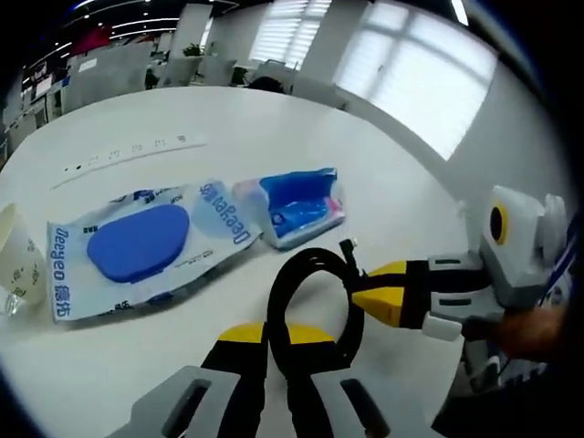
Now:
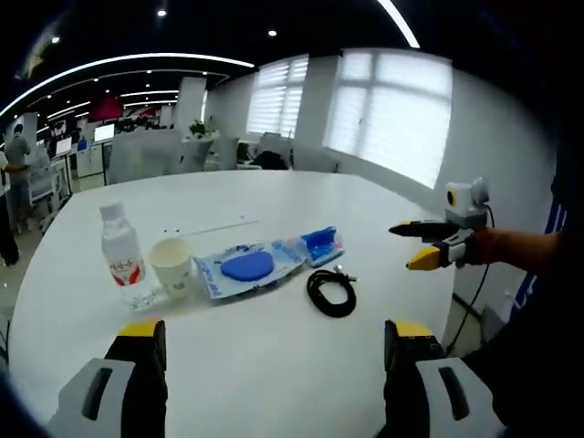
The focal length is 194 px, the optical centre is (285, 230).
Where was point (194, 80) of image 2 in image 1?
[198, 7]
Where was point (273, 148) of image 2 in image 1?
[273, 75]
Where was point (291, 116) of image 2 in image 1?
[301, 48]
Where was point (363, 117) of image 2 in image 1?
[384, 64]
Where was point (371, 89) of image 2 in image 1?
[400, 41]
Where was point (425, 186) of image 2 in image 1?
[439, 155]
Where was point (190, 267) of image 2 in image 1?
[30, 263]
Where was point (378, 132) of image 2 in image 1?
[398, 84]
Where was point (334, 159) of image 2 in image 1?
[342, 98]
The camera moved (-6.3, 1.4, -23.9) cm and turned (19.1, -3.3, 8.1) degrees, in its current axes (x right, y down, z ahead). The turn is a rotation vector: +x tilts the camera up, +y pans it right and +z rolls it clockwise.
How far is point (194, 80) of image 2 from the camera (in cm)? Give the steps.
In image 1: (198, 7)
Lens distortion: too large to triangulate
Depth by eye ≈ 382.0 cm
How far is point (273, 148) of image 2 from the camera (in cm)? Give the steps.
In image 1: (273, 75)
Lens distortion: too large to triangulate
Depth by eye ≈ 253.1 cm
